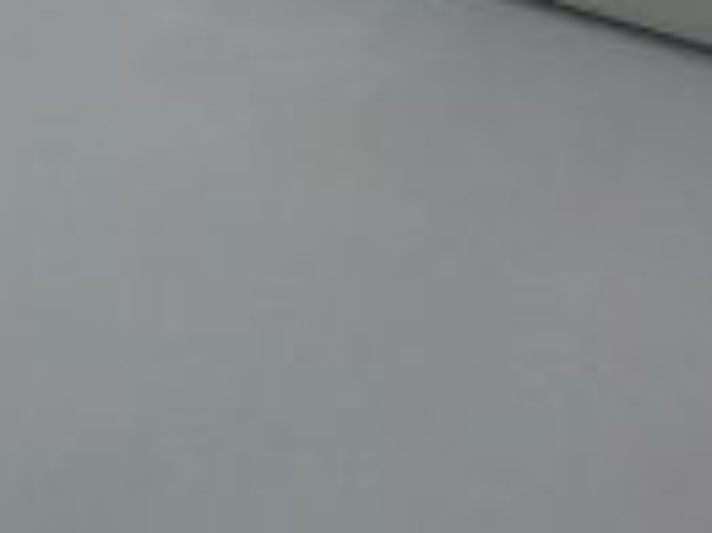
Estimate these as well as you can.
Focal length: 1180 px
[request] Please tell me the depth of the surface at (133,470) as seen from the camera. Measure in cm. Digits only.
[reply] 24.2
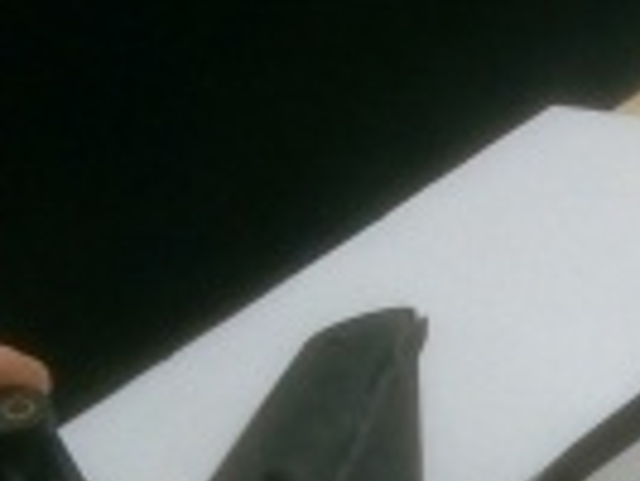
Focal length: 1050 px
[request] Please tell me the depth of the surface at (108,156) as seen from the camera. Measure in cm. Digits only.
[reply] 117.5
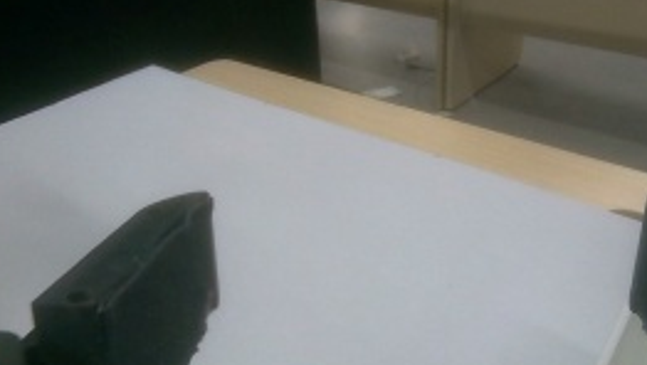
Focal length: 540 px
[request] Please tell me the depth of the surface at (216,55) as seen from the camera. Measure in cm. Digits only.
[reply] 161.8
